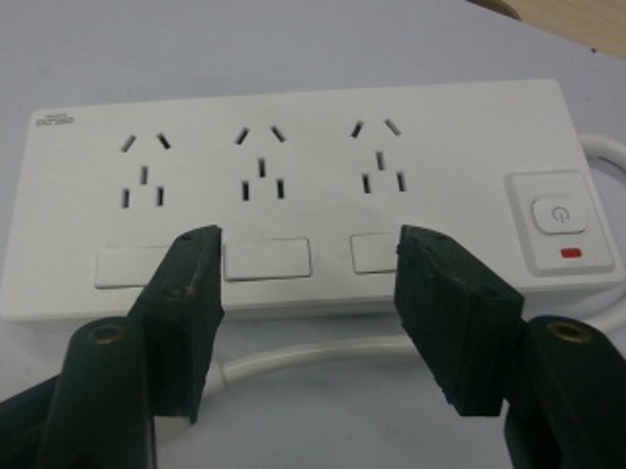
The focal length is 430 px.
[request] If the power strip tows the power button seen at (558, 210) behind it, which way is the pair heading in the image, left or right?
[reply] left
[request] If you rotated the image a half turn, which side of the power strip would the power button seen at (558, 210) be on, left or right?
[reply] left
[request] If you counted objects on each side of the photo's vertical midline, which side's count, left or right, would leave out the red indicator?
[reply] left
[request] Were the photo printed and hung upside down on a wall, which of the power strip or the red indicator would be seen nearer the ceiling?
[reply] the red indicator
